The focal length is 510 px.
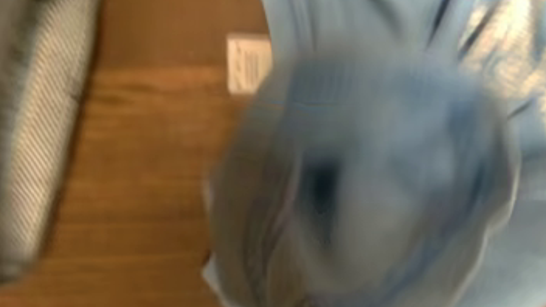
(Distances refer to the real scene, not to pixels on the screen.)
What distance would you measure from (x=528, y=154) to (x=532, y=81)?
0.03m

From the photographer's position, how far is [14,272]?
0.25m

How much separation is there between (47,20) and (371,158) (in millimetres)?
159

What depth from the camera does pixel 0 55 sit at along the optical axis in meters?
0.20

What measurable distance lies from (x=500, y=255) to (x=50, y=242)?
0.23 m

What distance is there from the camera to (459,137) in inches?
9.38

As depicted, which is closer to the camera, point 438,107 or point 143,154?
point 438,107

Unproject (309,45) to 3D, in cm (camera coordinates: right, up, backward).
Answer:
(1.8, 5.1, -24.5)

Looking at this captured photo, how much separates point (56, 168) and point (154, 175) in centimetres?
4.6

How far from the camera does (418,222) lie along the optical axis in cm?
24.3

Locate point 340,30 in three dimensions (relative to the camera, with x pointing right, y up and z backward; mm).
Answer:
(33, 58, -242)

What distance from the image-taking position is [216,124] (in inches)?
10.15

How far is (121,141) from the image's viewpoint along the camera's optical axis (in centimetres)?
26.6

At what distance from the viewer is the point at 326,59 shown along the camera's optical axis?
0.801ft

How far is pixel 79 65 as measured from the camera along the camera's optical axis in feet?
0.81

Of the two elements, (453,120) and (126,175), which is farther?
(126,175)

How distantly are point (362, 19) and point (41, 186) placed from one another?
0.17 m

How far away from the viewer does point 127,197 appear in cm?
27.0

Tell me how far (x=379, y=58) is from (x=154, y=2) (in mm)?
113

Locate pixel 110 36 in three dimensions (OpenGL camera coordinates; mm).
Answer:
(-80, 58, -260)

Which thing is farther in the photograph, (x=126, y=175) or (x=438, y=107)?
(x=126, y=175)
